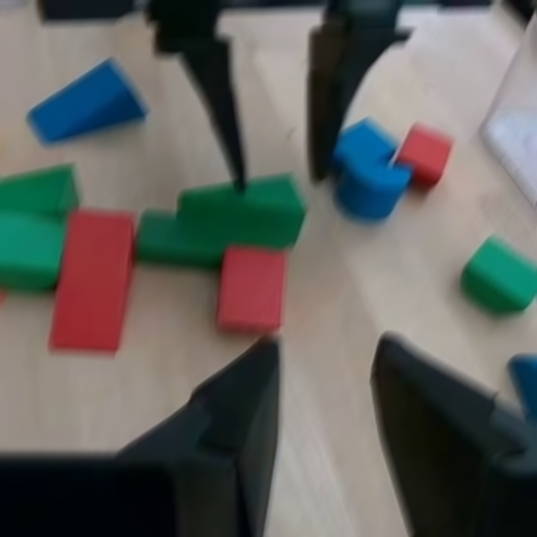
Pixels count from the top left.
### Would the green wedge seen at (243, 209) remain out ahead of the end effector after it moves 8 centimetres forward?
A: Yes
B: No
A

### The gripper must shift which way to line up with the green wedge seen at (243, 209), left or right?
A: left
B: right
A

